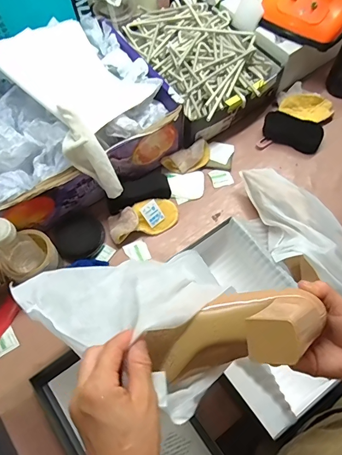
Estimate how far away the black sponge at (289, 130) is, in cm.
80.9
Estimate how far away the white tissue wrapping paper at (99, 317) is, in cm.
42.1
